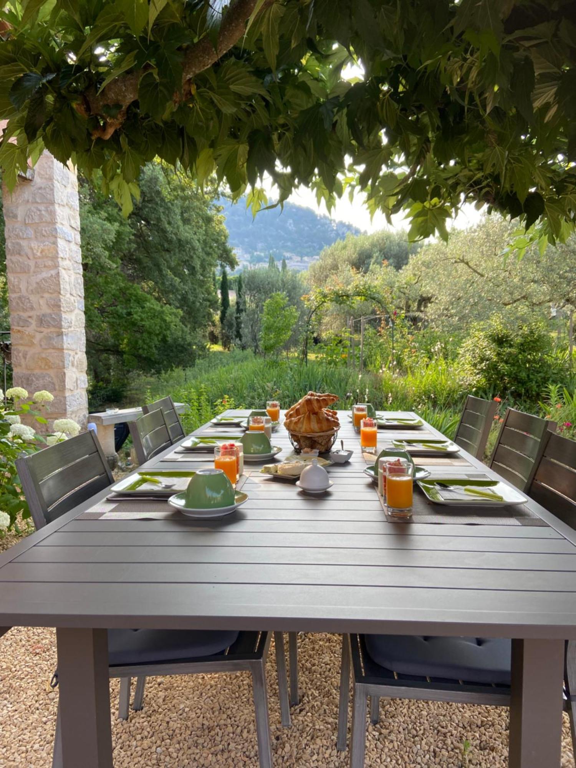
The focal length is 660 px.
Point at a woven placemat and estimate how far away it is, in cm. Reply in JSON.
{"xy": [467, 513], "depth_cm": 137.8}
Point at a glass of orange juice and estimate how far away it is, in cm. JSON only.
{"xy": [399, 487], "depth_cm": 136.1}
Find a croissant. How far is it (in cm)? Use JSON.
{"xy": [310, 404], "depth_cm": 189.5}
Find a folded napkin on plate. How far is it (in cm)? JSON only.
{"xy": [468, 493], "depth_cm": 146.2}
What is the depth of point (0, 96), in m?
0.996
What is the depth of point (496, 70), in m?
0.880
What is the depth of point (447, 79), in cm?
102.3
